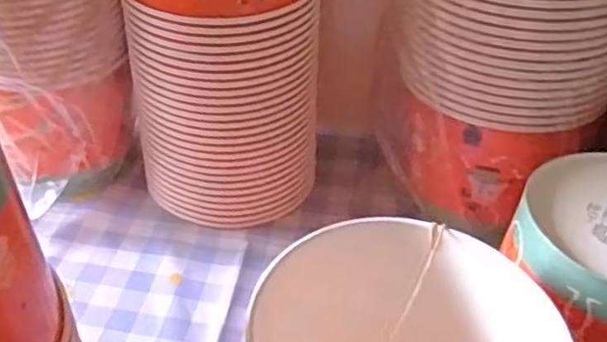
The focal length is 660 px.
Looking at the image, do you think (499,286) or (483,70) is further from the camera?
(483,70)

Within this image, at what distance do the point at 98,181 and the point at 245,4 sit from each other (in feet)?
0.81

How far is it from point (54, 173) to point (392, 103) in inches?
12.45

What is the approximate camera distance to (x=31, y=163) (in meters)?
0.58

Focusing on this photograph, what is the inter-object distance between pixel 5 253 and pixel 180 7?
24.2 cm

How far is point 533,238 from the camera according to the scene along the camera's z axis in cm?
42.5

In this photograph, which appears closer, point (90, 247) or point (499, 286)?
point (499, 286)

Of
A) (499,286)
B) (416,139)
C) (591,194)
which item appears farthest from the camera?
(416,139)

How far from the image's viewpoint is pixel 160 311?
0.53 meters

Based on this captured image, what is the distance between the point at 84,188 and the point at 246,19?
24.2cm

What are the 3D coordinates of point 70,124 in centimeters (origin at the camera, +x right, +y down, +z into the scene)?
(-20.4, -4.1, 55.9)

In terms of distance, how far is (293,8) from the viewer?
1.717ft

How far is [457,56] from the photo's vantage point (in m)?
0.48

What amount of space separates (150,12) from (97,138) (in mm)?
139

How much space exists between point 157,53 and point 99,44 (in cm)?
5.9

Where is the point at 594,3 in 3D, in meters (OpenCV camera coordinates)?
(0.190, -0.111, 0.443)

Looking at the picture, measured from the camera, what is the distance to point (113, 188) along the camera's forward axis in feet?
2.08

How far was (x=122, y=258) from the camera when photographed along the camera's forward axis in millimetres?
572

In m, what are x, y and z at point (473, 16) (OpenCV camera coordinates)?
(0.114, -0.106, 0.452)

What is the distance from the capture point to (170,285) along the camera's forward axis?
21.65 inches

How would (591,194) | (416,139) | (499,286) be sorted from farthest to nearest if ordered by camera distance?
(416,139) > (591,194) > (499,286)

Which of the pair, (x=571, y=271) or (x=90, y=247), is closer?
(x=571, y=271)

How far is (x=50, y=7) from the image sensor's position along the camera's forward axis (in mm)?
496
